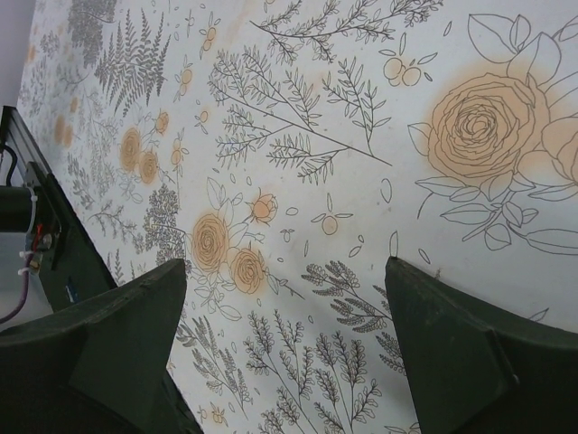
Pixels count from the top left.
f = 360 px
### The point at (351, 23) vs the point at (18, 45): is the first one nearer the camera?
yep

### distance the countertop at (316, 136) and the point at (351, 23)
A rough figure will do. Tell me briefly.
Somewhere around 6 centimetres.

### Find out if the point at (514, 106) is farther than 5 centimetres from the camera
yep

